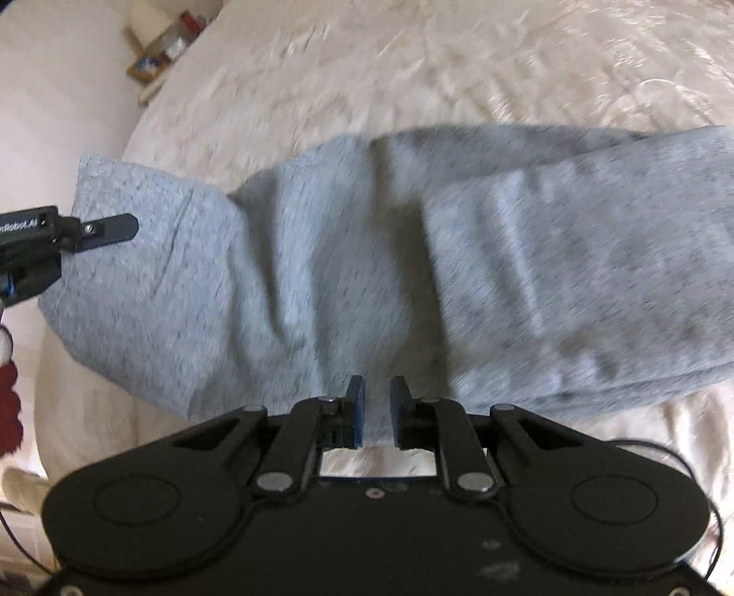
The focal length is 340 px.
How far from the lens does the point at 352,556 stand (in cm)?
4.2

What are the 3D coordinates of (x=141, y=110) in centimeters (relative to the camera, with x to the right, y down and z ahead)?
(-123.3, -106.1, 124.6)

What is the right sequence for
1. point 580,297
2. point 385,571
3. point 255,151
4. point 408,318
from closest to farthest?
point 385,571, point 580,297, point 408,318, point 255,151

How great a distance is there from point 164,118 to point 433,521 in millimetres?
883

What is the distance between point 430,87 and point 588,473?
34.4cm

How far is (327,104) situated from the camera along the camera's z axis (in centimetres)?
33.5

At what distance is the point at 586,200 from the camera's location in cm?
17.8

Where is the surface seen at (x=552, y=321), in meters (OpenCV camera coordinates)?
(0.096, 0.005, 0.171)

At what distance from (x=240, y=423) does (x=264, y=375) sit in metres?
0.163

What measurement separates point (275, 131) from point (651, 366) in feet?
1.383

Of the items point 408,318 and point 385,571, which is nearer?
point 385,571

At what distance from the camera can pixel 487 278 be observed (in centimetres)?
19.1

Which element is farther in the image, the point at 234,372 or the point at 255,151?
the point at 255,151

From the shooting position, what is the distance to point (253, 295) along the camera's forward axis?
0.253 metres

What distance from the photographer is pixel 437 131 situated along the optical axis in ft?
0.809

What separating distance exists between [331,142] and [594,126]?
23.1 cm

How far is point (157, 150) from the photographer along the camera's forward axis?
515 mm

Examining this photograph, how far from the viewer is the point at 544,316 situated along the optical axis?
0.174m

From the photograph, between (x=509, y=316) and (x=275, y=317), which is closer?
(x=509, y=316)

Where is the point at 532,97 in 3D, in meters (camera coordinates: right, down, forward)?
(0.137, -0.189, 0.235)

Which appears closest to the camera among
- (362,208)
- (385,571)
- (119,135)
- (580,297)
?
(385,571)

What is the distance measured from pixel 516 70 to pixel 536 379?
0.951 ft

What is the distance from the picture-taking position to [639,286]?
0.155m
